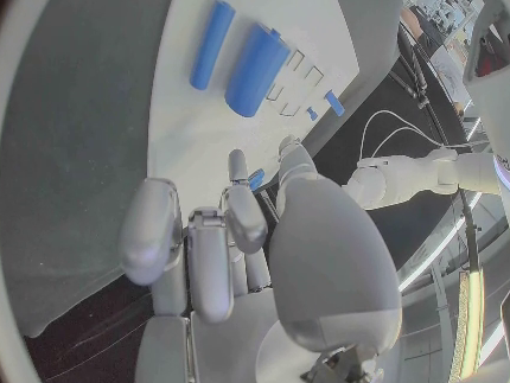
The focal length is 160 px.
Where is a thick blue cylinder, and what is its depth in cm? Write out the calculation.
Pixel: (263, 53)
Opposite edges: (239, 113), (274, 30)
Apparent span = √((274 - 239)² + (113 - 30)²) = 90 px
True span ≈ 6.0 cm
Distance from the camera = focal length × true span / apparent span = 160 × 6.0 / 90 = 10.7 cm
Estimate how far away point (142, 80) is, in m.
0.075
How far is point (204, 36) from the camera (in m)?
0.076
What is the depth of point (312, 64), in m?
0.156
